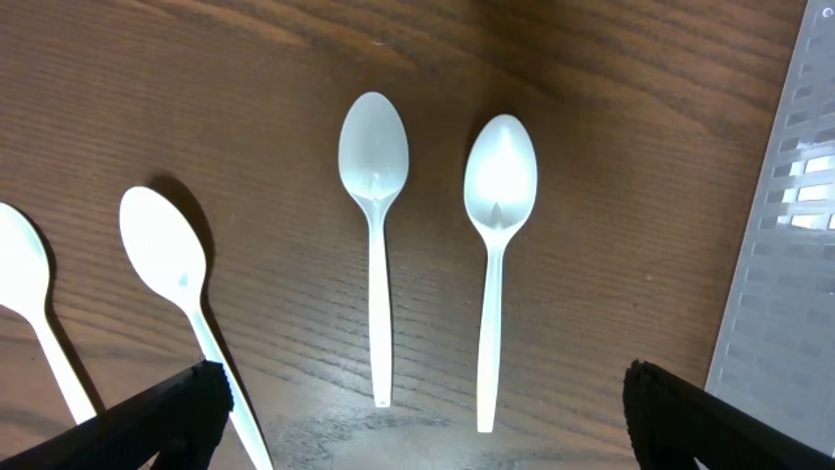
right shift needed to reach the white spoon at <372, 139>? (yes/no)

No.

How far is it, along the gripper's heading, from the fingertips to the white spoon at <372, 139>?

~15.2 centimetres.

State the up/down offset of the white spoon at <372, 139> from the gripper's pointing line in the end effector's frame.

2.0 centimetres up.

